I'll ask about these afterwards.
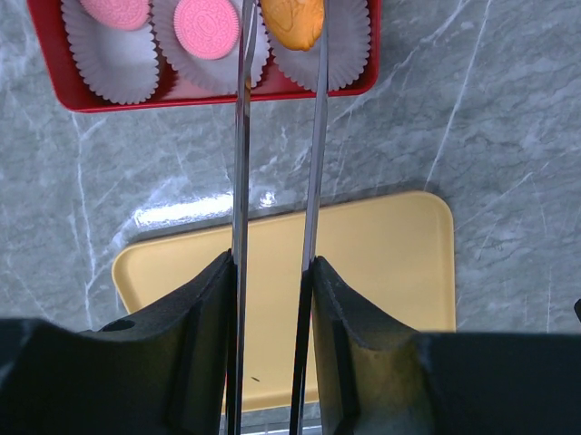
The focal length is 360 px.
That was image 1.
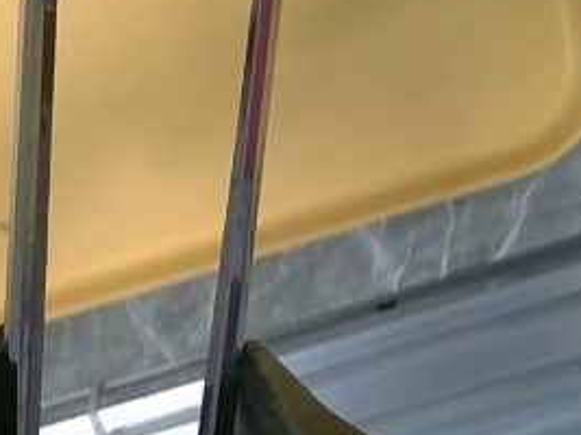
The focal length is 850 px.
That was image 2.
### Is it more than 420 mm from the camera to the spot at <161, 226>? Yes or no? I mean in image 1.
no

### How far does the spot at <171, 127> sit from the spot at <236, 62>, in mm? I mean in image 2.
~32 mm

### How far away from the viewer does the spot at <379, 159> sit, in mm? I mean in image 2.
~310 mm

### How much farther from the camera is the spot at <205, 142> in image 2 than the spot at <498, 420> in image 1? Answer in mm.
269 mm

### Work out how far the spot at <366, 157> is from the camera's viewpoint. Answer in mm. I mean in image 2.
~309 mm

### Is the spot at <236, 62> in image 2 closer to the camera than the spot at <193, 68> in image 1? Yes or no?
no

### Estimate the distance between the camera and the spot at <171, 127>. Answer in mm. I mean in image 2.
~295 mm

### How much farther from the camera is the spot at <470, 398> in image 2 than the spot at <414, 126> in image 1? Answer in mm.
71 mm

